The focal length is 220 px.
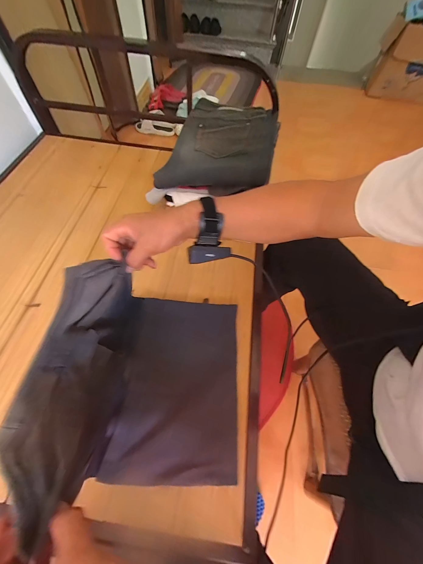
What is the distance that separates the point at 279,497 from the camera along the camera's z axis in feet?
2.003

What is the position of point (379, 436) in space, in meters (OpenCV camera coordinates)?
(0.259, 0.238, 0.343)

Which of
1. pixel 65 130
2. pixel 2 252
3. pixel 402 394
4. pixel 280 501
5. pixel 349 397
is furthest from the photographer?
pixel 65 130

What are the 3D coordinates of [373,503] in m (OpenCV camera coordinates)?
(0.234, 0.320, 0.320)

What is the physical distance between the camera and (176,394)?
1.331ft

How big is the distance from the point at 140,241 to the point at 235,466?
0.379 meters

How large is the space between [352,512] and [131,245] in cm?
52.6

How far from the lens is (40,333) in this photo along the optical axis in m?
0.453

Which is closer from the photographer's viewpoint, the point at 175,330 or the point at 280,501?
the point at 175,330

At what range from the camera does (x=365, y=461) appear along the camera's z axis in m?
0.347

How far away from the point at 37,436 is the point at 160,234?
26.6cm

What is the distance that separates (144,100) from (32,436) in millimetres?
2133

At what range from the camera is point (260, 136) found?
517mm

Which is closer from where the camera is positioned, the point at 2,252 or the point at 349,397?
the point at 349,397

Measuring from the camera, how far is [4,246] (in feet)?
1.833

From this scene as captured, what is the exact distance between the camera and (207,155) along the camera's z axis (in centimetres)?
52.0

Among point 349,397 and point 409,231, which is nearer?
point 409,231

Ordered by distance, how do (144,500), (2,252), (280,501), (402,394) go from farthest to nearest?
(280,501), (2,252), (144,500), (402,394)

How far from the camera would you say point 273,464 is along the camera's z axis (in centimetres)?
64.1

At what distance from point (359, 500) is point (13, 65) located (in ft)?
4.210

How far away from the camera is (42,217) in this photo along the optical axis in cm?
61.1

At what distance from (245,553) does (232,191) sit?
0.611 meters

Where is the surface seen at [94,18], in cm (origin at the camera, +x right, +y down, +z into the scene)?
(-58.9, -133.2, 112.2)
